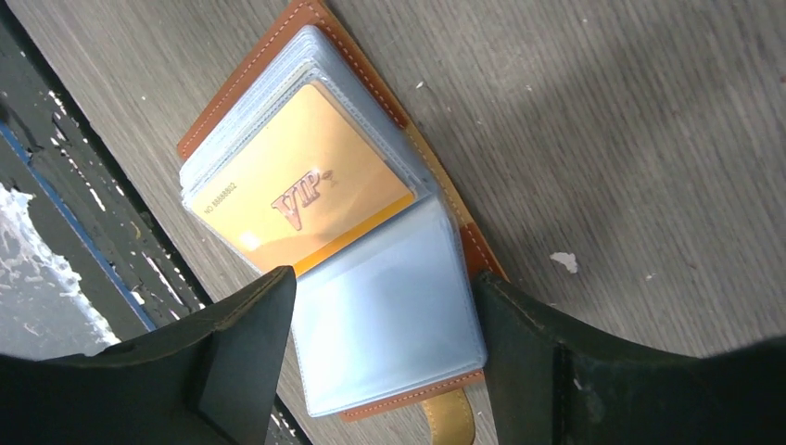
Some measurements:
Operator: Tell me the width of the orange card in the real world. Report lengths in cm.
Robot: Roughly 5.3 cm.
